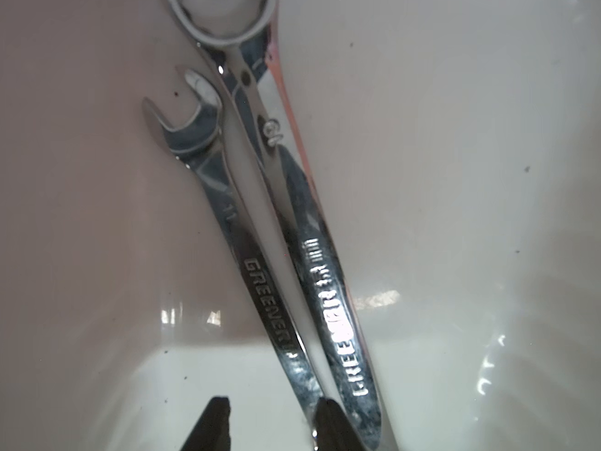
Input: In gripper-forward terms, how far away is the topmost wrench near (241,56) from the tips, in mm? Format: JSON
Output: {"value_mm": 36}
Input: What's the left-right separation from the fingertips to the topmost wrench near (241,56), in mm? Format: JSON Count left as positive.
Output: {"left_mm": 8}
